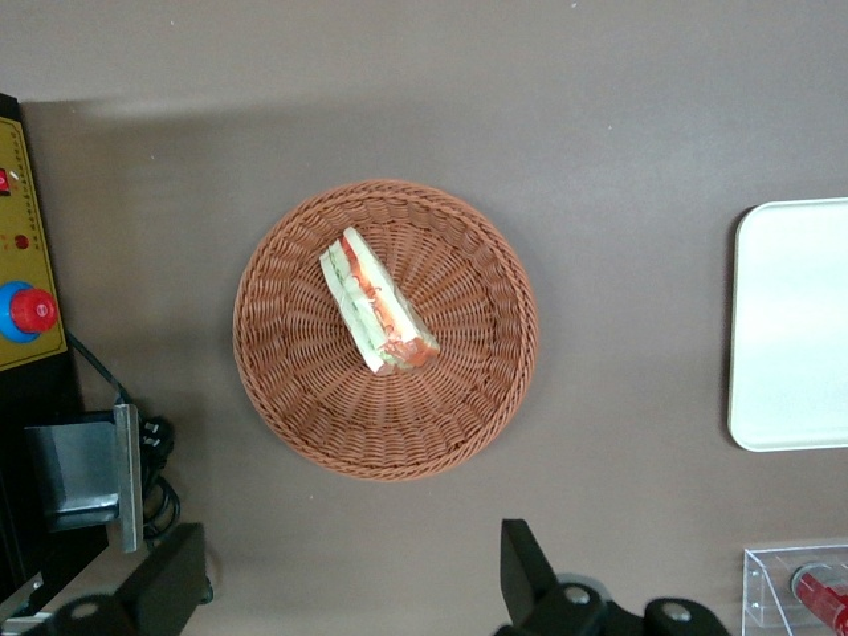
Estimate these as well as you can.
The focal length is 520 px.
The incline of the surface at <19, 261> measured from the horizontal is 89 deg.
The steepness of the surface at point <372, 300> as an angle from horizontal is 39 deg.
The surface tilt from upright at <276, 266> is 30 deg.
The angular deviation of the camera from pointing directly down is 9 deg.
